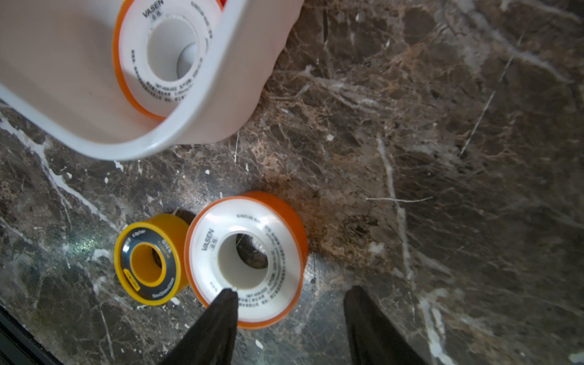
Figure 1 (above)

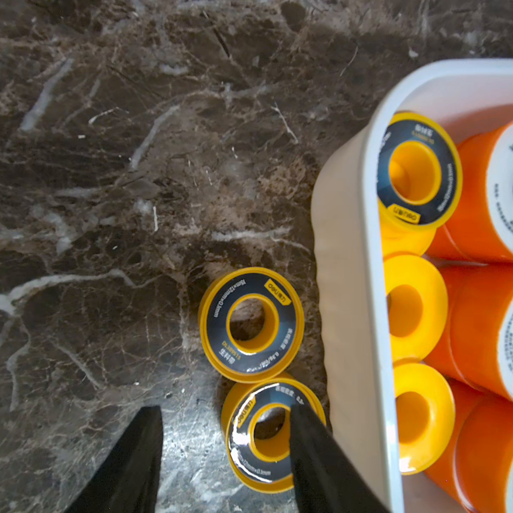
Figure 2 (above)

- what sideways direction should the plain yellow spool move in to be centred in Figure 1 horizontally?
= right
